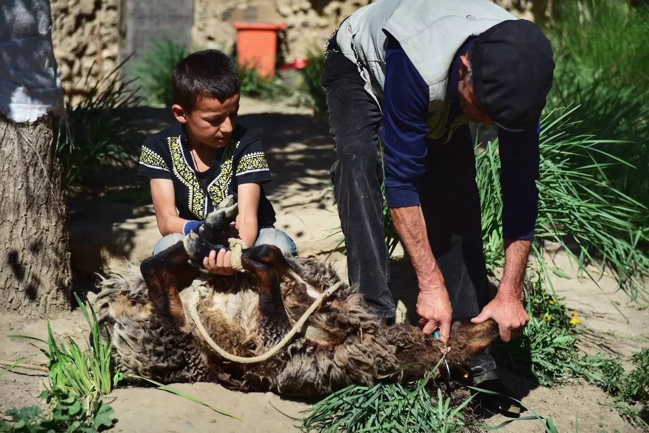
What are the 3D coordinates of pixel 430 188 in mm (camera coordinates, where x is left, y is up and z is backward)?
(-484, 126, -3096)

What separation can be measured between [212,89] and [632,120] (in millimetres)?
3573

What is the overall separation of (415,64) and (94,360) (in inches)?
65.9

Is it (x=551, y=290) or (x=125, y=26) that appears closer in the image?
(x=551, y=290)

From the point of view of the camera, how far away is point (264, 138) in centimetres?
679

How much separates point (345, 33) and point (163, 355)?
5.21 ft

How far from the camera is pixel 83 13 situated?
8.62 metres

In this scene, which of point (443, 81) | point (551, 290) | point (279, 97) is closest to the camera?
point (443, 81)

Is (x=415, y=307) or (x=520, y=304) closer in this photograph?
(x=520, y=304)

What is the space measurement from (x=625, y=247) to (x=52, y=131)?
3264 millimetres

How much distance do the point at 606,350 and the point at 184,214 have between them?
8.22 feet

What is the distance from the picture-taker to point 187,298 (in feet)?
9.07

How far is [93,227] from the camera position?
4246 millimetres

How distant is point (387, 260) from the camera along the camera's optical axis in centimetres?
289

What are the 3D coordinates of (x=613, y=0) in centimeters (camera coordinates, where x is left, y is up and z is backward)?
(-346, 258, -813)

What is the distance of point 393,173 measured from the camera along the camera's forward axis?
2566 millimetres

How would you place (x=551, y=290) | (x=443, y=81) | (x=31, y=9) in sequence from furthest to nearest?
1. (x=551, y=290)
2. (x=31, y=9)
3. (x=443, y=81)

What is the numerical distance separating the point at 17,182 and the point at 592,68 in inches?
230

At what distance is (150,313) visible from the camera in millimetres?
2764

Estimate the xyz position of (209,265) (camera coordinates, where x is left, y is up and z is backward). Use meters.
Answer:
(0.45, -0.19, -2.62)

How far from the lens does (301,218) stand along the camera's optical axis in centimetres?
448

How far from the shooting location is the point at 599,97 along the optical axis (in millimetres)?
5430

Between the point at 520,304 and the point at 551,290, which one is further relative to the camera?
the point at 551,290
